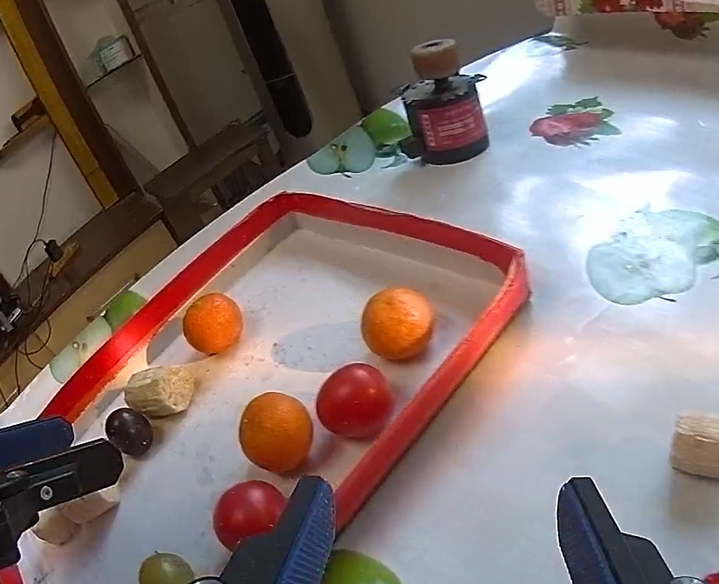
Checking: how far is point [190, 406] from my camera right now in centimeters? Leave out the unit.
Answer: 28.8
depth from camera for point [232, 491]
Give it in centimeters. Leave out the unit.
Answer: 20.3
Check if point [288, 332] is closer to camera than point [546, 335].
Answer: No
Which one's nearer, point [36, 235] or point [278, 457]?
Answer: point [278, 457]
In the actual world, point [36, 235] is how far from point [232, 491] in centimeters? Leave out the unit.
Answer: 207.2
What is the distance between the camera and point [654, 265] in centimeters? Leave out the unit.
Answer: 24.9
